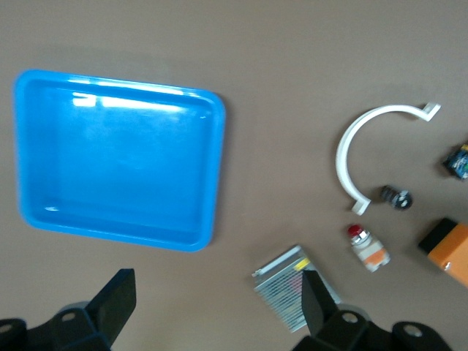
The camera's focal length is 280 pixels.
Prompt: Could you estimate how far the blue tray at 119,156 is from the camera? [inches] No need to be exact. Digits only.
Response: 19

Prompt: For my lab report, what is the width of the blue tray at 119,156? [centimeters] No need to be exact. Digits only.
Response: 34

